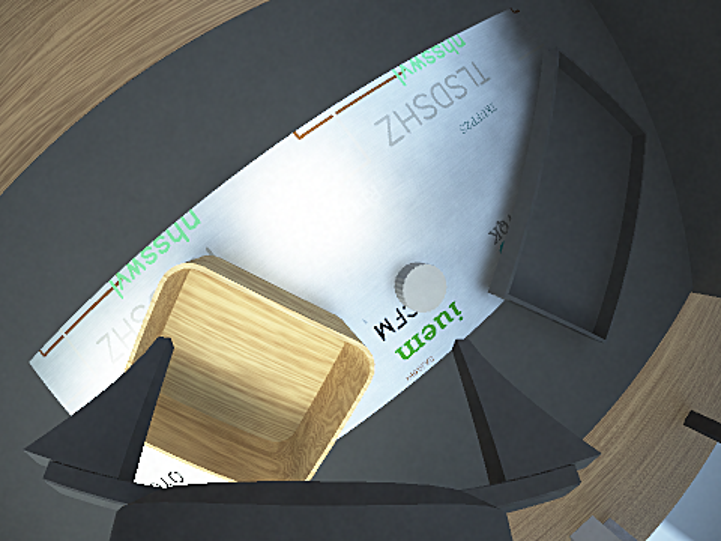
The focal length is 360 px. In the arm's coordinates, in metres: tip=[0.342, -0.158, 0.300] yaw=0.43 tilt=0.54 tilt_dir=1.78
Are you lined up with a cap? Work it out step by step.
Cap: pixel (421, 287)
Where the gripper would land: (281, 270)
Gap right in the image ~ 0.120 m
Gap up in the image ~ -0.013 m
Image right, in the arm's axes = (cos(yaw), sin(yaw)) = (cos(0.43), sin(0.43)) = (0.909, 0.417)
Image up, in the arm's axes = (-sin(yaw), cos(yaw)) = (-0.417, 0.909)
Move = gap right * image right + gap up * image up = 0.120 * (0.909, 0.417) + (-0.013) * (-0.417, 0.909) = (0.115, 0.038) m
Target = tip + move = (0.342, -0.158) + (0.115, 0.038) = (0.457, -0.120) m
Distance to move = sqrt(0.115**2 + 0.038**2) = 0.121 m
Lined up (within 0.02 m)? 0.121 >= 0.02, so no
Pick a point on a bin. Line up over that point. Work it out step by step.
Bin: pixel (248, 374)
Where the gripper would land: (281, 270)
Gap right in the image ~ -0.031 m
Gap up in the image ~ -0.095 m
Image right, in the arm's axes = (cos(yaw), sin(yaw)) = (cos(0.43), sin(0.43)) = (0.909, 0.417)
Image up, in the arm's axes = (-sin(yaw), cos(yaw)) = (-0.417, 0.909)
Move = gap right * image right + gap up * image up = -0.031 * (0.909, 0.417) + (-0.095) * (-0.417, 0.909) = (0.011, -0.099) m
Target = tip + move = (0.342, -0.158) + (0.011, -0.099) = (0.353, -0.257) m
Distance to move = sqrt(0.011**2 + (-0.099)**2) = 0.100 m
Lined up already (within 0.02 m)? 0.100 >= 0.02, so no
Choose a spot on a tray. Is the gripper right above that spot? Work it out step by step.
Tray: pixel (574, 203)
Where the gripper would land: (281, 270)
Gap right in the image ~ 0.340 m
Gap up in the image ~ 0.077 m
Image right, in the arm's axes = (cos(yaw), sin(yaw)) = (cos(0.43), sin(0.43)) = (0.909, 0.417)
Image up, in the arm's axes = (-sin(yaw), cos(yaw)) = (-0.417, 0.909)
Move = gap right * image right + gap up * image up = 0.340 * (0.909, 0.417) + 0.077 * (-0.417, 0.909) = (0.277, 0.212) m
Target = tip + move = (0.342, -0.158) + (0.277, 0.212) = (0.619, 0.054) m
Distance to move = sqrt(0.277**2 + 0.212**2) = 0.349 m
Lined up (within 0.02 m)? 0.349 >= 0.02, so no
